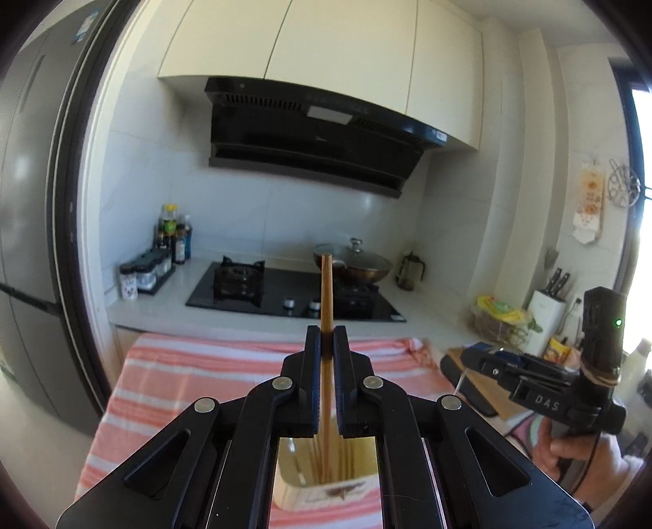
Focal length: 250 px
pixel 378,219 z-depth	126.3 centimeters
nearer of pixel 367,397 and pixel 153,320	pixel 367,397
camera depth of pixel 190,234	104.1 centimeters
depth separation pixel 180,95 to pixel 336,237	52.2 centimeters
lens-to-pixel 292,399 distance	7.5 centimeters
